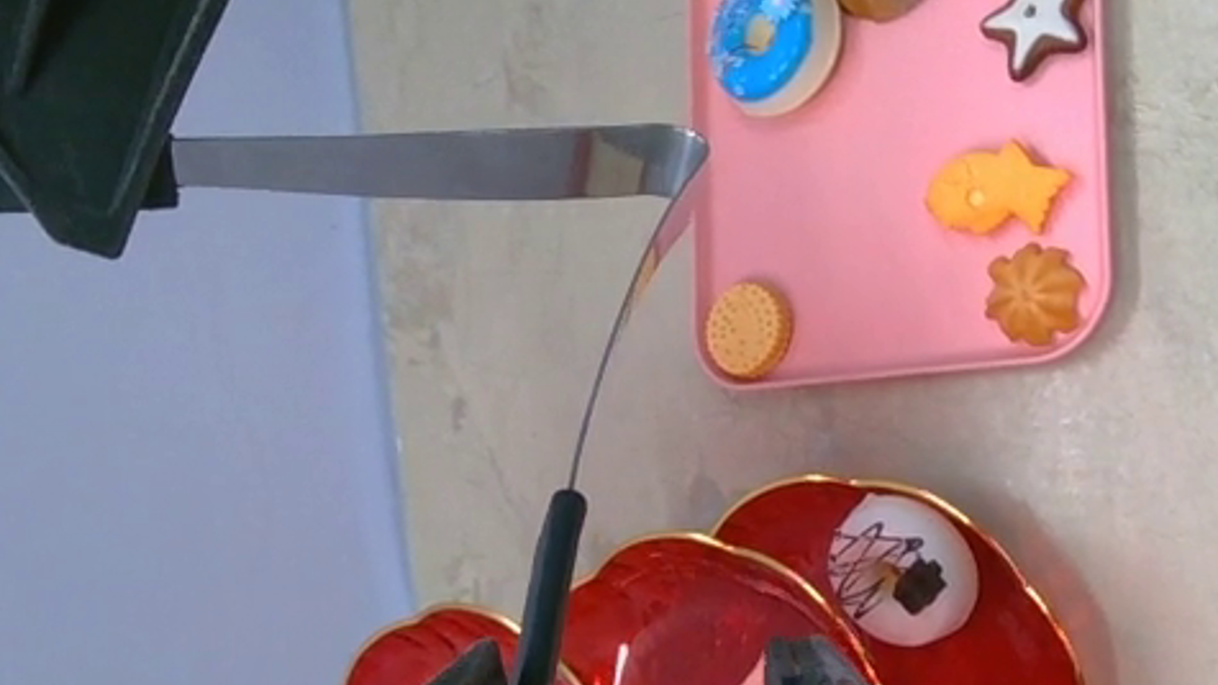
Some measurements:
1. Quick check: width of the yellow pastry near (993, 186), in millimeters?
51 mm.
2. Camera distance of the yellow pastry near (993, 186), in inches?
18.7 in.
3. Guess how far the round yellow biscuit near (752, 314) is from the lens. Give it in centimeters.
55.5 cm.
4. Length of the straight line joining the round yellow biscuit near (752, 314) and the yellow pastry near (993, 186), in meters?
0.137 m.
